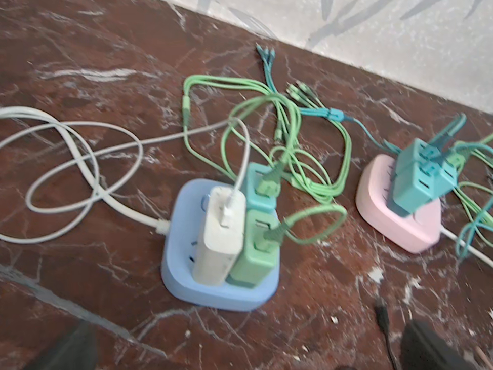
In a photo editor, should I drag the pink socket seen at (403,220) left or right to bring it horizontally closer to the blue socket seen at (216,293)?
Left
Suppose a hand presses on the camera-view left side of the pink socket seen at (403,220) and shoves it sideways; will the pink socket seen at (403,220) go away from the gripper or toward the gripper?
Away from the gripper
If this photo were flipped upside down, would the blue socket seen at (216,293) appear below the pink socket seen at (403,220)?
No
